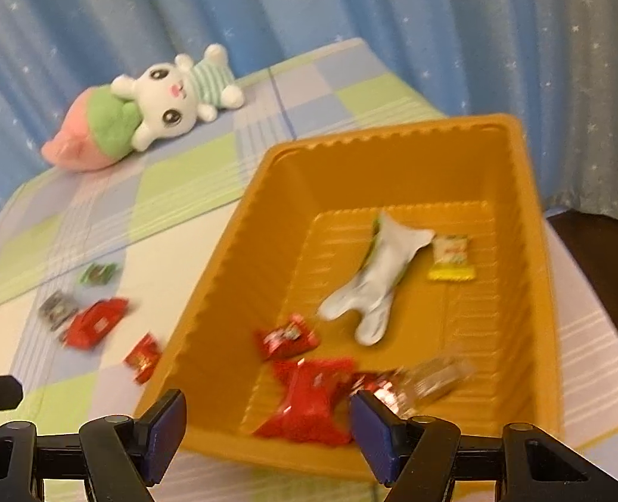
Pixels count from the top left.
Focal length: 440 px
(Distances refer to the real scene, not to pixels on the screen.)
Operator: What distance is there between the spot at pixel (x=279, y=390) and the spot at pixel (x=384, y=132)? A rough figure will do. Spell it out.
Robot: Twenty-one centimetres.
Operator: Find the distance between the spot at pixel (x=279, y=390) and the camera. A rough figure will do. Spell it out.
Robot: Twenty-nine centimetres.
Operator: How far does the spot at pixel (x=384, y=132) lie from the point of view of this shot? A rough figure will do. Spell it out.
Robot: Thirty-five centimetres.
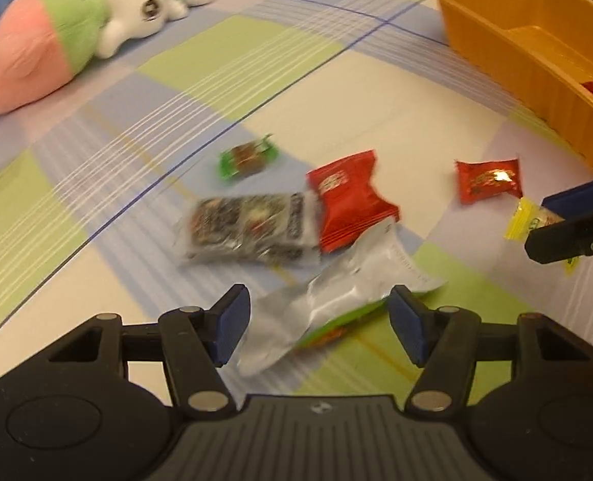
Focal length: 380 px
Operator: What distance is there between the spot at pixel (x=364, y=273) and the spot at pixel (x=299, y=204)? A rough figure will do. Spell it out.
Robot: Six centimetres.
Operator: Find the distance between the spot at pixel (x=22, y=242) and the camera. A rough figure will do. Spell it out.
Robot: Twenty-five centimetres.
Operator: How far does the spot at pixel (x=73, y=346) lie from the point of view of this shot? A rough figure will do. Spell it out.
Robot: Eight centimetres.
